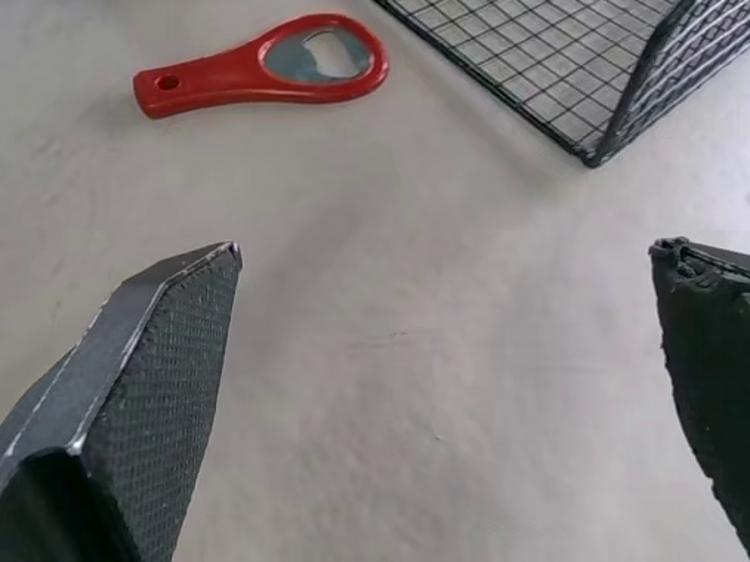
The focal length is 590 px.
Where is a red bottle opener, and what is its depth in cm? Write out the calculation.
Pixel: (272, 67)
Endpoints: (135, 75), (386, 52)
Size in the image = sqrt((386 - 135)^2 + (75 - 52)^2) = 252 px
Actual size: about 8.6 cm
Distance = focal length * actual size / size in the image = 590 * 8.6 / 252 = 20.1 cm
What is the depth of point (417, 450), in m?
0.139
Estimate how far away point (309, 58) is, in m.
0.211
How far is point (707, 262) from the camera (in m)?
0.088
